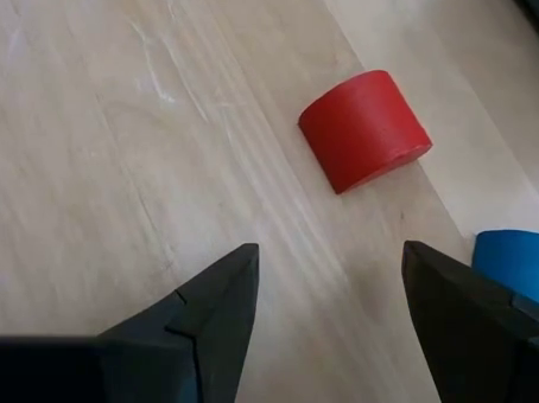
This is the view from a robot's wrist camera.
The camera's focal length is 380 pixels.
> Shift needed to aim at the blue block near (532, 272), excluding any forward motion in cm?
About 6.2 cm to the right and 0.9 cm down.
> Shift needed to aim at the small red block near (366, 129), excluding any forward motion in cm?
About 1.1 cm to the right and 3.2 cm up.
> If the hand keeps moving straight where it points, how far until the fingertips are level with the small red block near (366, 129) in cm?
Looks like 2.1 cm.
